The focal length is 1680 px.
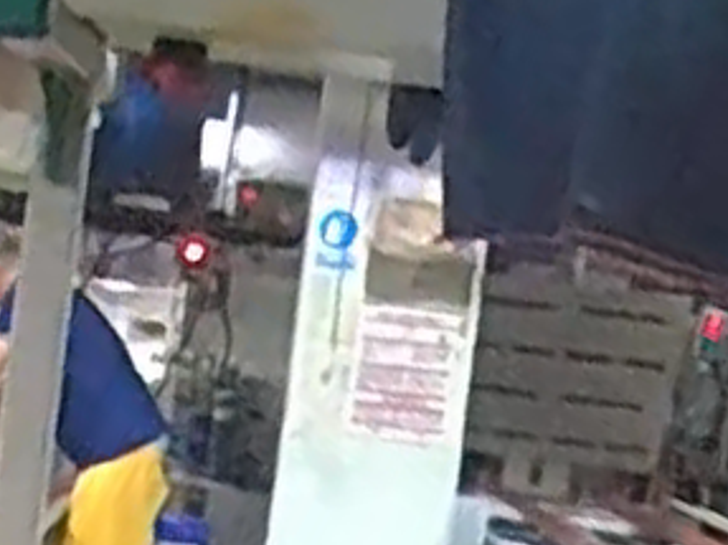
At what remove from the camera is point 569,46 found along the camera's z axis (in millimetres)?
1276

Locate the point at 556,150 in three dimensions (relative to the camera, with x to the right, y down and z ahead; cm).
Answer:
(15.0, -9.5, 132.2)

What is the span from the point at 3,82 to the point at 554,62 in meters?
0.497

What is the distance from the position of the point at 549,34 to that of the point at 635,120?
10.0 cm

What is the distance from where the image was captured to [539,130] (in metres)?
1.311

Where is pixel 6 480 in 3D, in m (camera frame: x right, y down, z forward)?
(-0.291, 0.169, 1.351)

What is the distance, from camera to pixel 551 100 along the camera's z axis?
4.254ft

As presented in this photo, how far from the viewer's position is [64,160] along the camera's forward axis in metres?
1.350

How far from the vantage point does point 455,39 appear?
1289mm

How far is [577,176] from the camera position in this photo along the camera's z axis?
1332 mm

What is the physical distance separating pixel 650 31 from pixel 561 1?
7.2cm

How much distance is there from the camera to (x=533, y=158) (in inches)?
52.11

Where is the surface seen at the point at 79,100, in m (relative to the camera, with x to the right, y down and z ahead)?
(-0.225, -0.136, 1.326)

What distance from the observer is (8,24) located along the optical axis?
1160 mm

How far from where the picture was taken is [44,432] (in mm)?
1358
